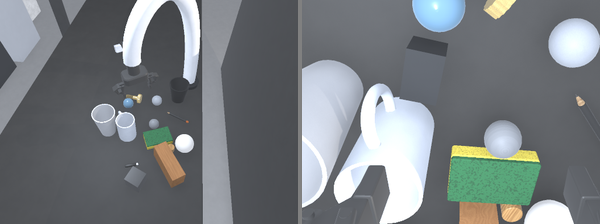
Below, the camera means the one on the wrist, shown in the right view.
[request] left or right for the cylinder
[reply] right
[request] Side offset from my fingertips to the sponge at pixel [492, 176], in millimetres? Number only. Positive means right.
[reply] 18
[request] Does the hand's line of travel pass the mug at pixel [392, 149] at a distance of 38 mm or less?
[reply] No
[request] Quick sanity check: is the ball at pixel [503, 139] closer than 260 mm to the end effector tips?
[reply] Yes
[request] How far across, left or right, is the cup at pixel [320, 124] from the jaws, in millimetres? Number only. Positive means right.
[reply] -106
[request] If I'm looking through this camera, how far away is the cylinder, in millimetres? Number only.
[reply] 339
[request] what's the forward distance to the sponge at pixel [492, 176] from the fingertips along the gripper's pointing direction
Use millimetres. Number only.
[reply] 125
